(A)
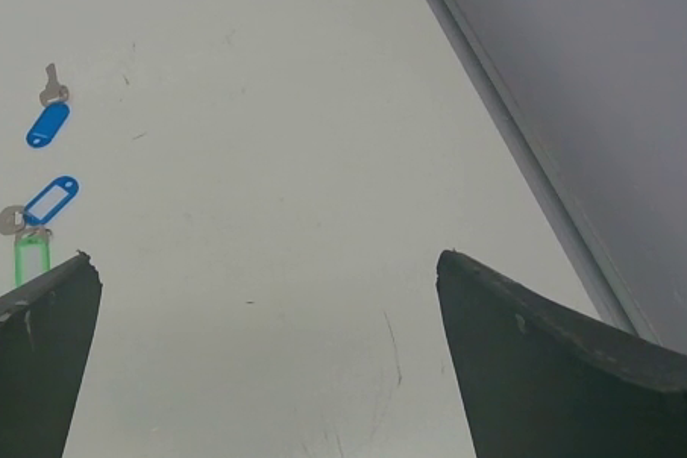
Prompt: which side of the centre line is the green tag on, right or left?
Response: left

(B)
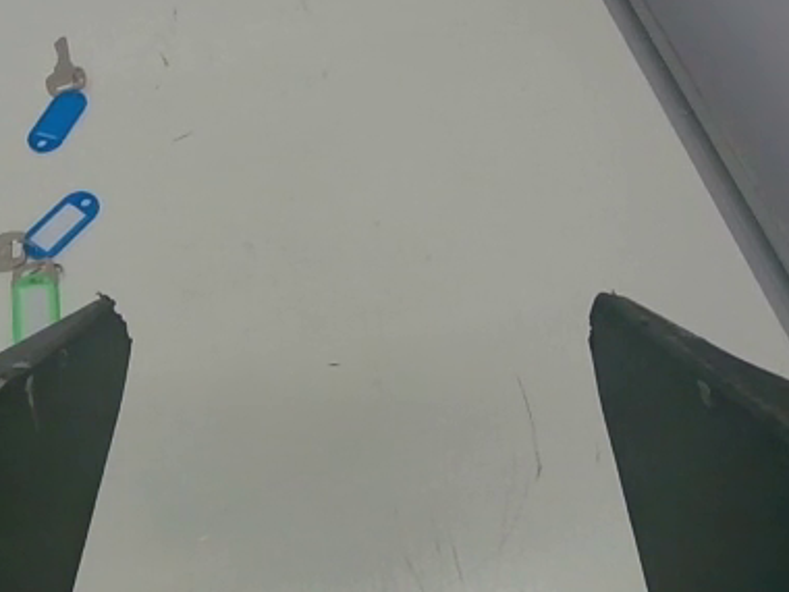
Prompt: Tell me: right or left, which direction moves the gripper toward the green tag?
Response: left

